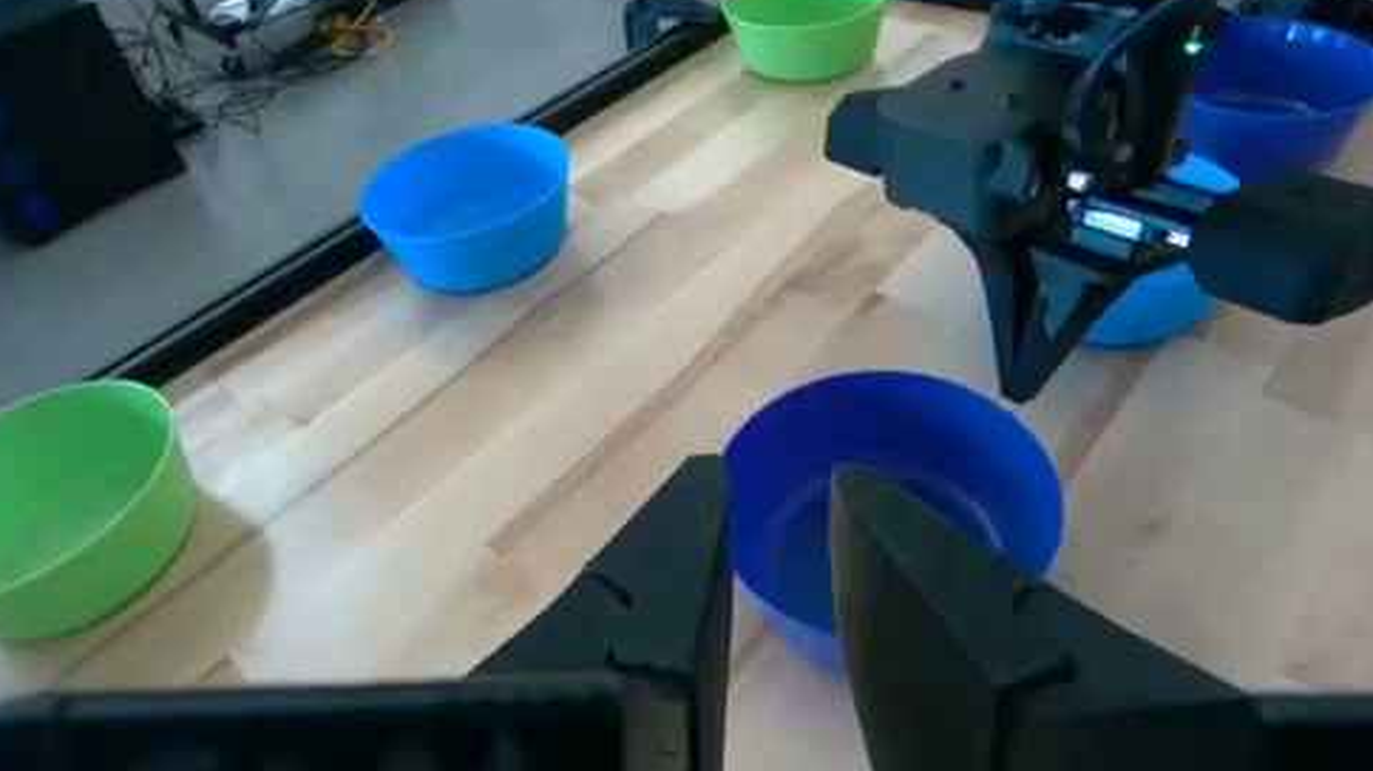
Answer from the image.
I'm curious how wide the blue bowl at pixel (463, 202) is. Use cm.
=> About 11.7 centimeters
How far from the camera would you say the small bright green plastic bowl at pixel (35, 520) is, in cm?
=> About 41.2 centimeters
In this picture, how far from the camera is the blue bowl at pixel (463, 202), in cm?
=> About 57.2 centimeters
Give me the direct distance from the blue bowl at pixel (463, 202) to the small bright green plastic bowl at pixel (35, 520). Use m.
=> About 0.278 meters
